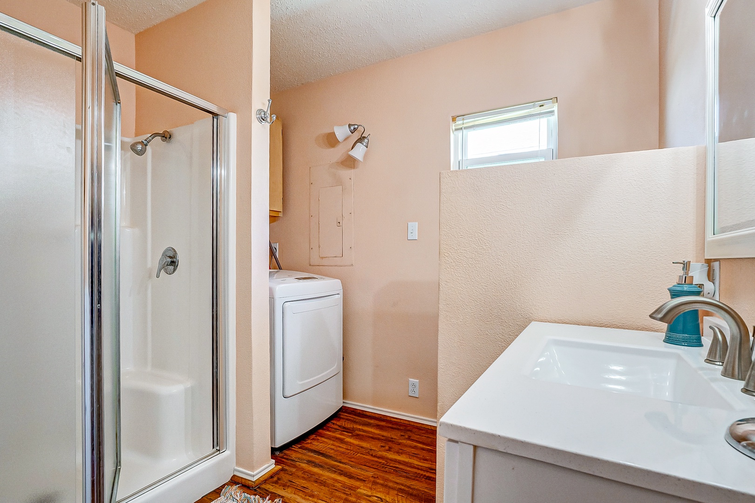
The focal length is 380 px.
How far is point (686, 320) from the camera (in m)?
0.96
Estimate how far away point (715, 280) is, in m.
1.05
